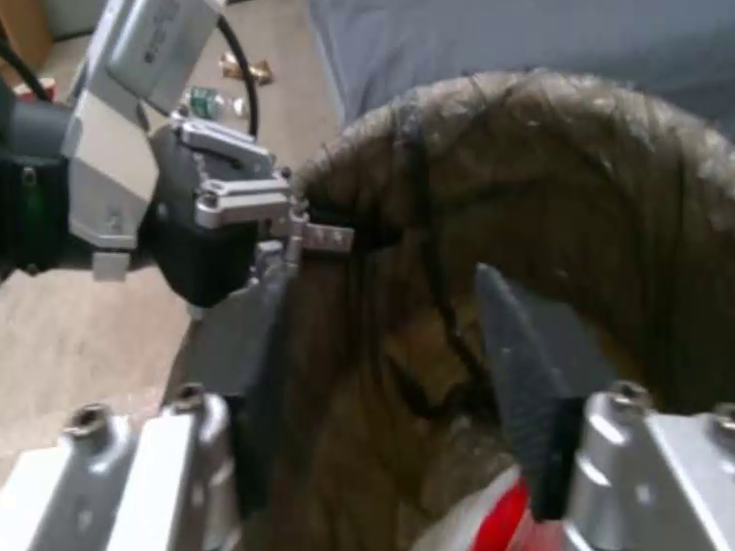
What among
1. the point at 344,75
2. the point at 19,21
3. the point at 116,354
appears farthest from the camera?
the point at 19,21

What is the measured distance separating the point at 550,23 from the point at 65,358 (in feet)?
2.724

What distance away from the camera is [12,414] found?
0.686 m

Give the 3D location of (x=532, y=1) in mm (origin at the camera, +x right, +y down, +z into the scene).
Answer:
(230, -289, 683)

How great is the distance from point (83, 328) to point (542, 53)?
78.8cm

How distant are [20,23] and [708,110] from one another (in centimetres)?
180.7

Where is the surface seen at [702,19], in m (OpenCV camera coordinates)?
(0.422, -0.242, 0.623)

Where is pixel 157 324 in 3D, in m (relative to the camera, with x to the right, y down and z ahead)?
(-0.362, 0.063, 0.788)

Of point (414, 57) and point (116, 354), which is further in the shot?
point (116, 354)

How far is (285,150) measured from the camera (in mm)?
1127

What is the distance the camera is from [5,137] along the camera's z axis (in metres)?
0.186

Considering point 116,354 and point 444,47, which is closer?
point 444,47

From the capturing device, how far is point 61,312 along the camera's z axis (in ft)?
2.699

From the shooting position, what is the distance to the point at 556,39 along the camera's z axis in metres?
0.610

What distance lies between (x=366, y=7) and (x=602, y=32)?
32.9 cm

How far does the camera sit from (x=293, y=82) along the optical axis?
1.359 meters

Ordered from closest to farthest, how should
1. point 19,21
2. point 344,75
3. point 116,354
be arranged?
point 344,75 < point 116,354 < point 19,21

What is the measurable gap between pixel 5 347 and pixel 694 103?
1.104 metres

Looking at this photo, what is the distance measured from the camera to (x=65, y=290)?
0.862 metres

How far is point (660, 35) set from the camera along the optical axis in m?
0.612

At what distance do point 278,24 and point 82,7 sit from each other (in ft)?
2.347

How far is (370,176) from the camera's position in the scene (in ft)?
0.791
